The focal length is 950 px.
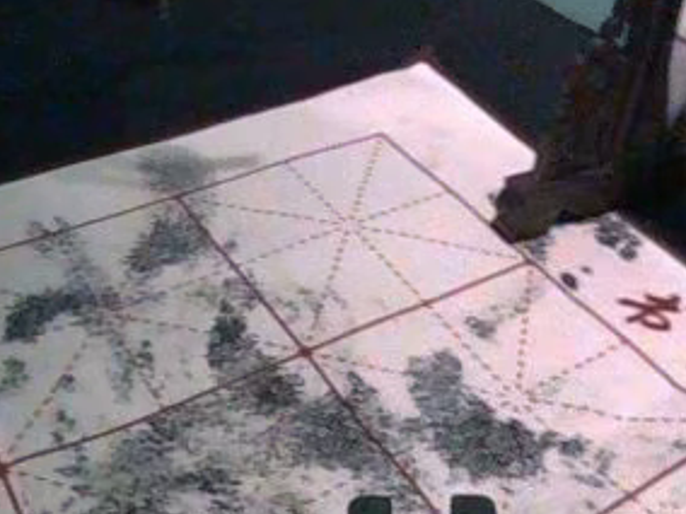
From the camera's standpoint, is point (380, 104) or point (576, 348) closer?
point (576, 348)

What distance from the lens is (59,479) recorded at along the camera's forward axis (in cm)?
27.1

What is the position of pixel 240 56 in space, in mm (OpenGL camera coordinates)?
(-50, 99, -466)

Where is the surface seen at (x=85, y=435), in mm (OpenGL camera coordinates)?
(-75, -52, -283)

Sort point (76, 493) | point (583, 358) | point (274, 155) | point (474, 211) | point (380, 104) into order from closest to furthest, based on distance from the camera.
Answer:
point (76, 493)
point (583, 358)
point (474, 211)
point (274, 155)
point (380, 104)

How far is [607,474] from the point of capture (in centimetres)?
27.9

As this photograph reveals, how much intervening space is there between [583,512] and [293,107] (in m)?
0.234

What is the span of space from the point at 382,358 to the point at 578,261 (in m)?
0.092

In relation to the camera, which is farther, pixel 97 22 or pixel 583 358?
pixel 97 22

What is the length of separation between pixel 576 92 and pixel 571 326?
0.275ft

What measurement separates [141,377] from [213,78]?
190 mm

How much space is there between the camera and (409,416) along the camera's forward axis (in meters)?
0.295

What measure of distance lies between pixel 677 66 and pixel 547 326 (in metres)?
0.099

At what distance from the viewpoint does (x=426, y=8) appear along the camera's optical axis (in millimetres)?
517

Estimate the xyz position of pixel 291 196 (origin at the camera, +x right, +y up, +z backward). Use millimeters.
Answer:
(-20, 24, -380)

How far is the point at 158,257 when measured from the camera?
347 millimetres

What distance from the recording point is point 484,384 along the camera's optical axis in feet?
1.006

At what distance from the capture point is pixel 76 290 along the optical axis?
332mm

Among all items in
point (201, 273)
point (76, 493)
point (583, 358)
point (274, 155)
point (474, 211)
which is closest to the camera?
point (76, 493)

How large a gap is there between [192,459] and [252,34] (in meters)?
0.268

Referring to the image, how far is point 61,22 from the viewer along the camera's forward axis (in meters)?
0.482

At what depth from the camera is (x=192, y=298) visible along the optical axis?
33.2 centimetres
